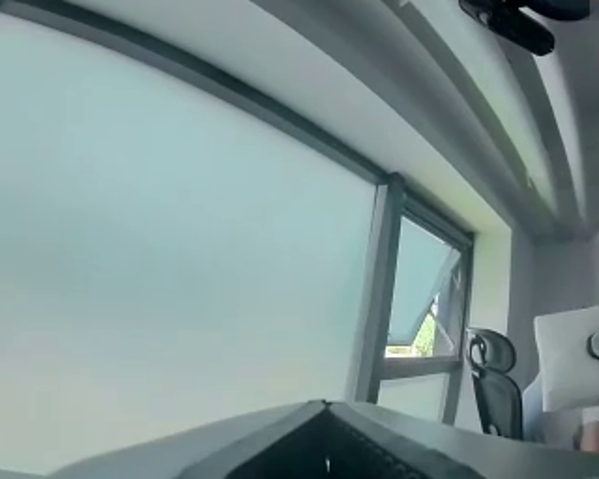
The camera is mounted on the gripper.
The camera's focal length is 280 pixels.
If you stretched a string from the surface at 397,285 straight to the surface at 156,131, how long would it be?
It comes to 139.3 centimetres.
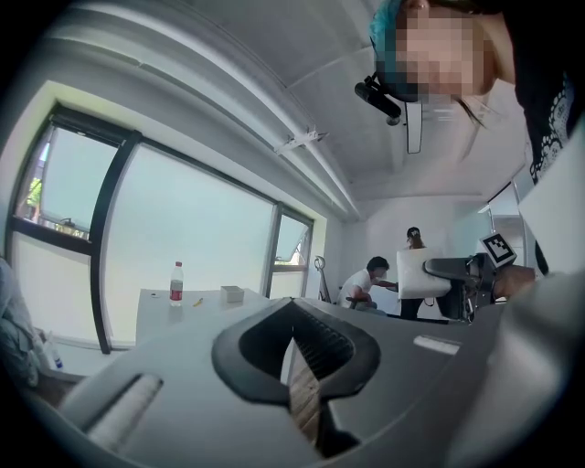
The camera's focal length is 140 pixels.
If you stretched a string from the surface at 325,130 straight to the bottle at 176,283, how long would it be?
It comes to 283.3 centimetres.
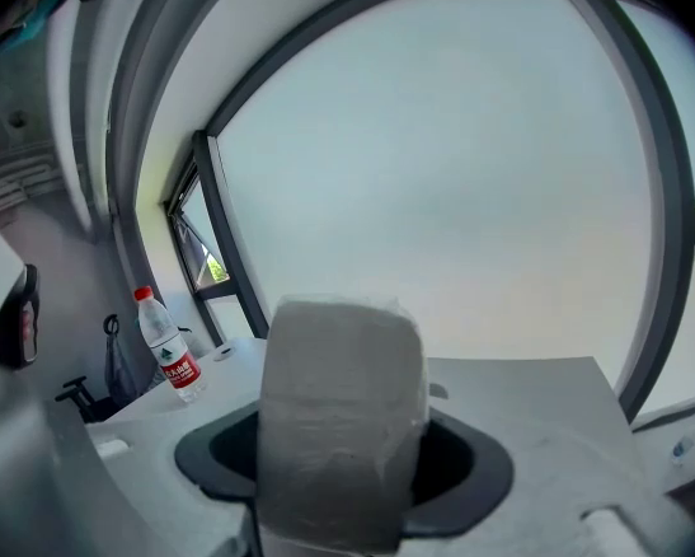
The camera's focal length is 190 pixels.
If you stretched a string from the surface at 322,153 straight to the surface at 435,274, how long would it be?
It comes to 54.6 centimetres.
